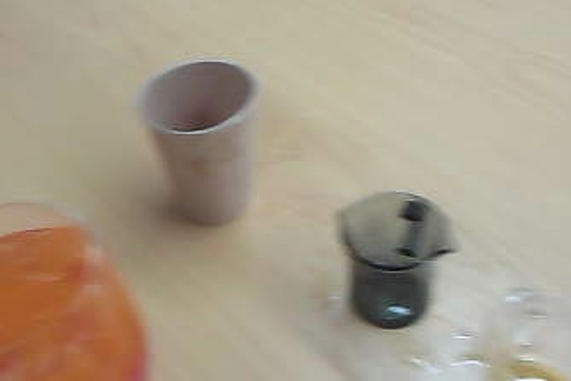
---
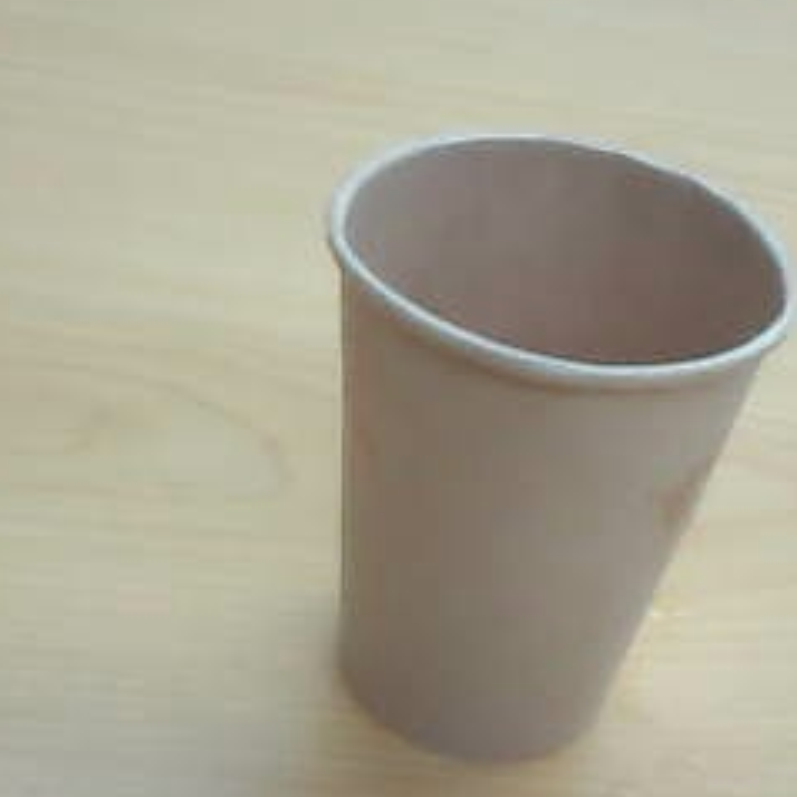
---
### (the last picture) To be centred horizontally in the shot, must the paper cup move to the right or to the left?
Left.

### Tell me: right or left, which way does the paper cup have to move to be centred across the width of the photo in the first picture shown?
Right.

